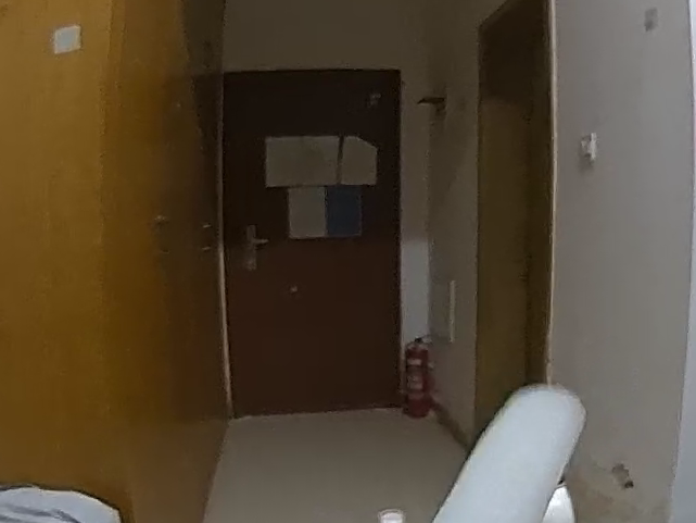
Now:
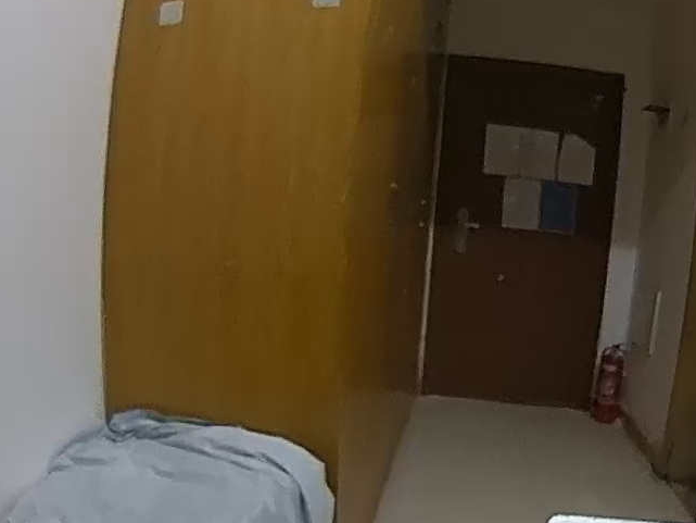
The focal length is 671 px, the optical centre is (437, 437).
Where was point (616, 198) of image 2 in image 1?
[401, 193]
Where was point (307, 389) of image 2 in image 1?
[90, 439]
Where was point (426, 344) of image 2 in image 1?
[230, 366]
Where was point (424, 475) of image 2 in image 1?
[240, 500]
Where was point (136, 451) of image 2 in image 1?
out of view
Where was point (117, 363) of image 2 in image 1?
out of view
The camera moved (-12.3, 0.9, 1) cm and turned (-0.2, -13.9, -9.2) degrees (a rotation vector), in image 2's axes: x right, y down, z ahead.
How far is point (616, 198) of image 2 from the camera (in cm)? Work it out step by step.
Match in image 1: (401, 193)
Lens distortion: too large to triangulate
Depth by eye ≈ 363.2 cm
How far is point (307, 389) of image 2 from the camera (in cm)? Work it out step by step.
Match in image 1: (90, 439)
Lens distortion: too large to triangulate
Depth by eye ≈ 144.8 cm
